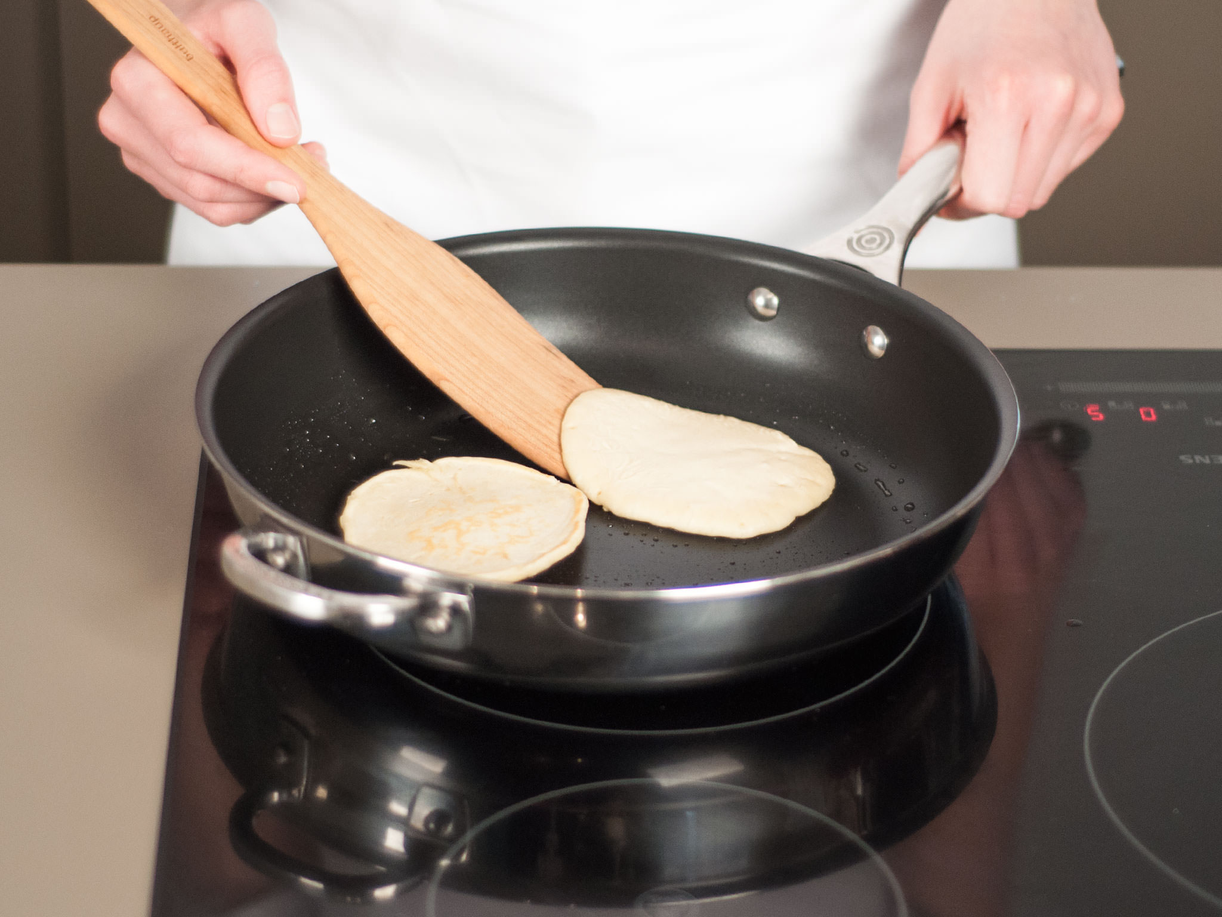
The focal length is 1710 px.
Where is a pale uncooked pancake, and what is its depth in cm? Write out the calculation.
Location: (687, 465)
Edges: (560, 436), (826, 497)
Size in the image = √((826 − 560)² + (497 − 436)²) = 273 px
Physical size ≈ 10.0 cm
Distance from the camera = focal length × physical size ÷ size in the image = 1710 × 10.0 ÷ 273 = 62.6 cm
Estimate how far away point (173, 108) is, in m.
0.607
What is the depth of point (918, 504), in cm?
62.0
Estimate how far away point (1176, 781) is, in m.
0.472
